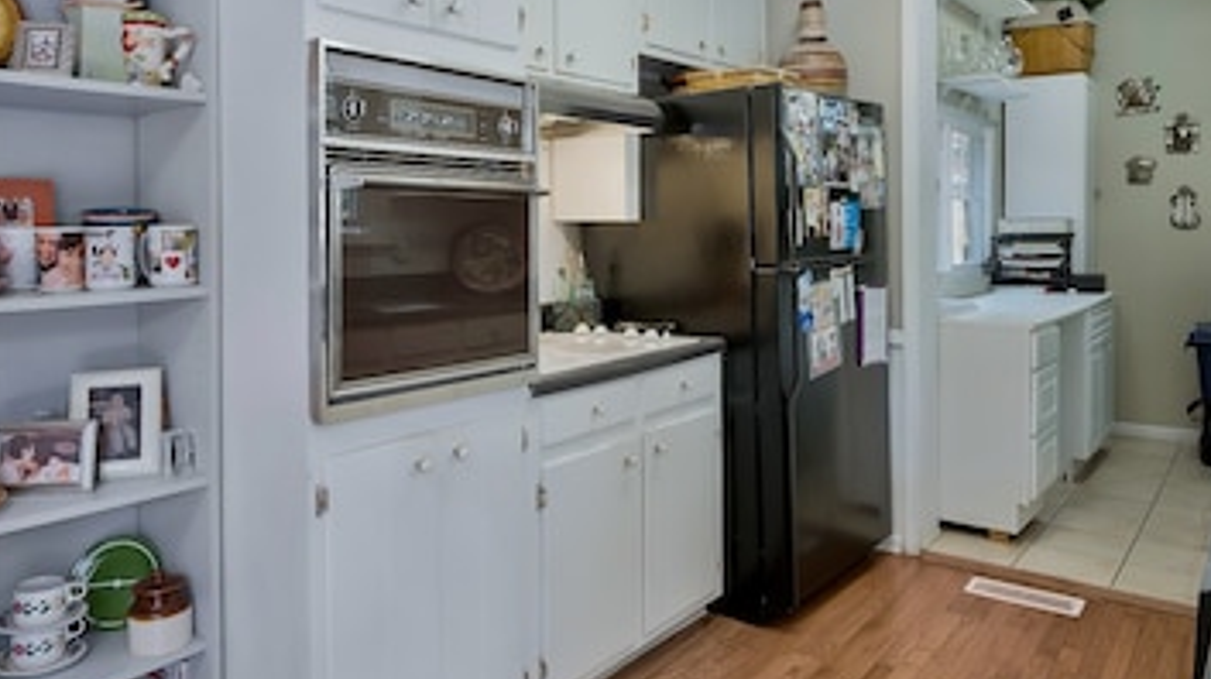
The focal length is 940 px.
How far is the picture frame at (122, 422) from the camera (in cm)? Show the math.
Edge pixels: (118, 368), (118, 478)
Actual size ≈ 21.8 cm
Size in pixels = 478 - 368 = 110 px
Depth = focal length * actual size / size in pixels = 940 * 21.8 / 110 = 186.3 cm
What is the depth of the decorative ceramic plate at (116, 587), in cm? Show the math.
Edge pixels: (151, 541), (91, 626)
Actual size ≈ 21.5 cm
Size in pixels = sqrt((151 - 91)^2 + (626 - 541)^2) = 104 px
Depth = focal length * actual size / size in pixels = 940 * 21.5 / 104 = 194.3 cm
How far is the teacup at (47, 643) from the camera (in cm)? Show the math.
Edge pixels: (6, 651), (88, 633)
Actual size ≈ 15.4 cm
Size in pixels = sqrt((88 - 6)^2 + (651 - 633)^2) = 84 px
Depth = focal length * actual size / size in pixels = 940 * 15.4 / 84 = 172.3 cm
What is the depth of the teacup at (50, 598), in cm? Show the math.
Edge pixels: (5, 615), (86, 602)
Actual size ≈ 15.3 cm
Size in pixels = sqrt((86 - 5)^2 + (615 - 602)^2) = 82 px
Depth = focal length * actual size / size in pixels = 940 * 15.3 / 82 = 175.4 cm
